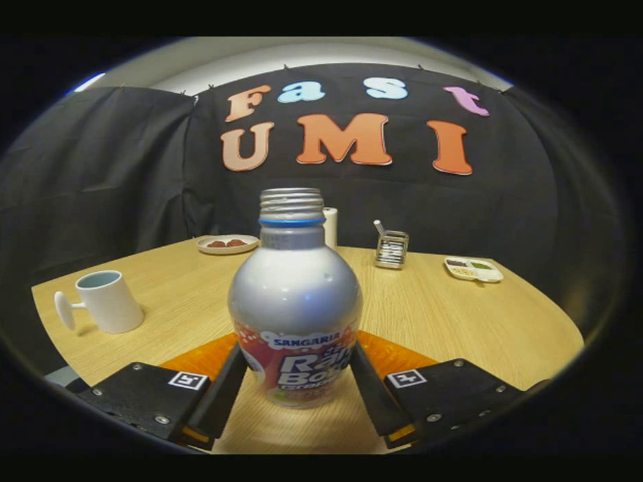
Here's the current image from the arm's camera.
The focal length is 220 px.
- Width of the silver bottle please.
- 6.1 centimetres
- Estimate, in the real 3D scene, the distance from the white cup at (109,300) to the divided white dish at (473,268).
- 75.7 centimetres
- Please compute the straight-line distance between the silver bottle at (293,300) and the orange coaster at (193,360).
- 7.0 centimetres
- Tell me the distance from the camera to the divided white dish.
- 44.3 centimetres
